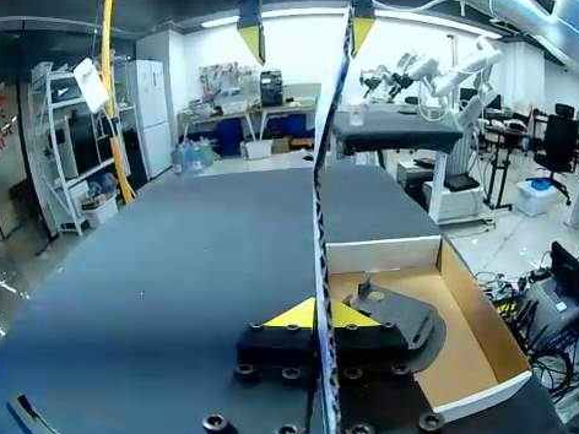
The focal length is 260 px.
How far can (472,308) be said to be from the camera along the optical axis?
188 millimetres

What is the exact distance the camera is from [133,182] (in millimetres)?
3274

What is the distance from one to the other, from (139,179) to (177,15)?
10.314 feet

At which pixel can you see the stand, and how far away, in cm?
(400, 313), 19.5 cm

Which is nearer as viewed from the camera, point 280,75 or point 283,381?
point 283,381

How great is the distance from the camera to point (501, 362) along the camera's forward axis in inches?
5.21

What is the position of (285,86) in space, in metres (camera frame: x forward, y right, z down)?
(4.283, -0.131, -2.357)

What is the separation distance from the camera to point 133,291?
29.1 cm

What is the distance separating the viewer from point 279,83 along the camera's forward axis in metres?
3.943

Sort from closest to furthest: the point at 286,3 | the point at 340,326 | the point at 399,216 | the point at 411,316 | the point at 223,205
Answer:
the point at 340,326 < the point at 411,316 < the point at 399,216 < the point at 223,205 < the point at 286,3

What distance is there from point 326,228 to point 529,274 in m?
1.576

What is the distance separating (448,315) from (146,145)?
4183 mm

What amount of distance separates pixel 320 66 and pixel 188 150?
273.1 centimetres

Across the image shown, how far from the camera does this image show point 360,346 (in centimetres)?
7.9

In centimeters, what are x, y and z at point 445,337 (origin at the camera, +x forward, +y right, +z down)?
(18.0, 13.3, 11.0)

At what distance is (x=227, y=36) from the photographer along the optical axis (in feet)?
13.028

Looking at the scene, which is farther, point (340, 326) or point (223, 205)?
point (223, 205)

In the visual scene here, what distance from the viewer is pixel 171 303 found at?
27.0 centimetres

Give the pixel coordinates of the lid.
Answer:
[319,247]
